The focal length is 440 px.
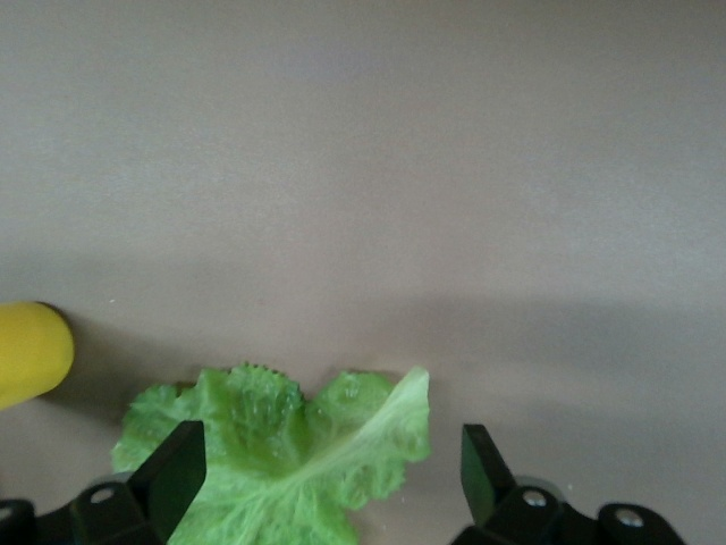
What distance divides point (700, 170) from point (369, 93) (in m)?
0.161

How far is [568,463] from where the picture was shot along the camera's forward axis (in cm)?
21.5

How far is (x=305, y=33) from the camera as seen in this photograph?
8.14 inches

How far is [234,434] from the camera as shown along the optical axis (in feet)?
0.672

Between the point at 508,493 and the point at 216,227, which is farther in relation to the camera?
the point at 216,227

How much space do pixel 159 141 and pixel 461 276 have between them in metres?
0.160

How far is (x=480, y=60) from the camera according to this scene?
0.205 meters

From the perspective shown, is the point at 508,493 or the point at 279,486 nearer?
the point at 508,493

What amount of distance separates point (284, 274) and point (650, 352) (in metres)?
0.182

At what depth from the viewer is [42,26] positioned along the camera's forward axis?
21.1 cm

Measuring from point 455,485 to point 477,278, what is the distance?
104 millimetres

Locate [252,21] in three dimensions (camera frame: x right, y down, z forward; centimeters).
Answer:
(-5.4, -12.1, 20.7)

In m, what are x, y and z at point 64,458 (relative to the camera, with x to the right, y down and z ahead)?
(-0.155, 0.094, 0.223)

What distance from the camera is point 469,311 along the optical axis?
0.212m

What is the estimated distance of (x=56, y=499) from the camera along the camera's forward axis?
0.738 ft

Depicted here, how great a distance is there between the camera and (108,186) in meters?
0.214

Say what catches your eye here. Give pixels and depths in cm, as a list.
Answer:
- leaf (284, 444): 20.7 cm

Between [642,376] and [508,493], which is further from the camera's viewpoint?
[642,376]
